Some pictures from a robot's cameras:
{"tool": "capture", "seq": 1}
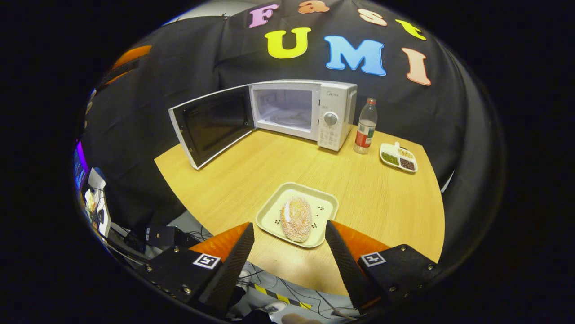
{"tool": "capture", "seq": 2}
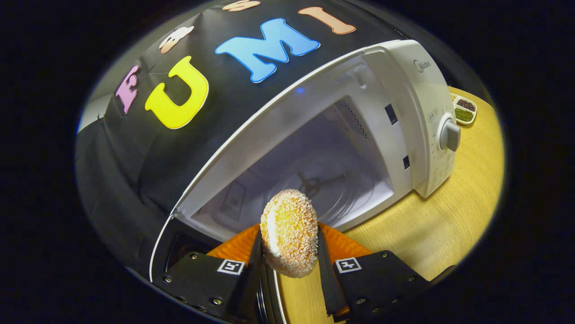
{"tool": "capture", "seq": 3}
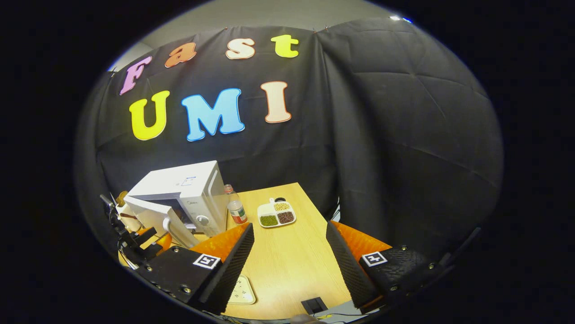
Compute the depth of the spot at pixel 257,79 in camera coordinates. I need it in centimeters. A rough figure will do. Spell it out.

seventy centimetres

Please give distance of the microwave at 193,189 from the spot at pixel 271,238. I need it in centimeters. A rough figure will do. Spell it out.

thirty-three centimetres

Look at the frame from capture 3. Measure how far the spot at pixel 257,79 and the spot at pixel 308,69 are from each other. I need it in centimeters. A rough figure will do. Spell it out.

thirty-seven centimetres

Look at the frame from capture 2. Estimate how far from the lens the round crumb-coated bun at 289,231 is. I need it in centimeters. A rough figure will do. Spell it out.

ten centimetres

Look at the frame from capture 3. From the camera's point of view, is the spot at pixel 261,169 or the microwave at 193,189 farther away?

the spot at pixel 261,169

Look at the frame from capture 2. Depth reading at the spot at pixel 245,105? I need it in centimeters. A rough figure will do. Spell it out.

forty-eight centimetres

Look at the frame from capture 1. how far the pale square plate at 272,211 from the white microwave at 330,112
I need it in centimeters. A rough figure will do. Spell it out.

thirty-four centimetres

